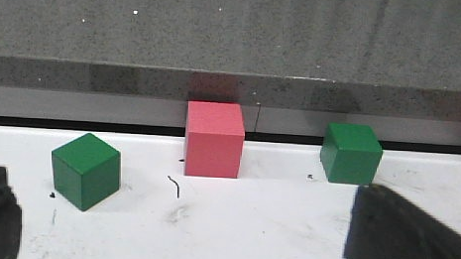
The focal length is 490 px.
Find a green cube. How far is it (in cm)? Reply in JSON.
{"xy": [87, 165], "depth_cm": 45.7}
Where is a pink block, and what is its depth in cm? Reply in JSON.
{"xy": [215, 129], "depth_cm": 50.4}
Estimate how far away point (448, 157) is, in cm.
59.8
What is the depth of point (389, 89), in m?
0.552
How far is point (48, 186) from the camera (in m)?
0.498
